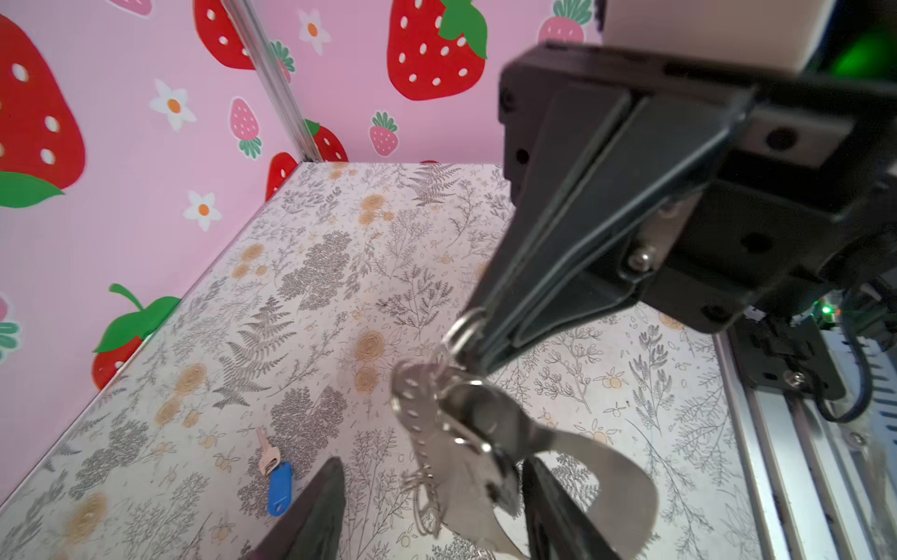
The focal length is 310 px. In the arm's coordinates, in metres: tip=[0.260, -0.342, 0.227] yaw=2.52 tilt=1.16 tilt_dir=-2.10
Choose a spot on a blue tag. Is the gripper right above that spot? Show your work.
Blue tag: at (281, 475)
Spot straight below the gripper: (486, 535)
Offset right in the image ~ -0.196 m
Offset up in the image ~ 0.049 m
Image right, in the arm's axes = (cos(yaw), sin(yaw)) = (cos(2.52), sin(2.52)) = (-0.813, 0.582)
Image up, in the arm's axes = (-sin(yaw), cos(yaw)) = (-0.582, -0.813)
Move = offset right * image right + offset up * image up = -0.196 * (-0.813, 0.582) + 0.049 * (-0.582, -0.813) = (0.131, -0.154) m
Target = tip + move = (0.260, -0.342) + (0.131, -0.154) = (0.391, -0.496) m
Distance to move = sqrt(0.131**2 + (-0.154)**2) = 0.202 m
Lined up (within 0.02 m)? 0.202 >= 0.02, so no
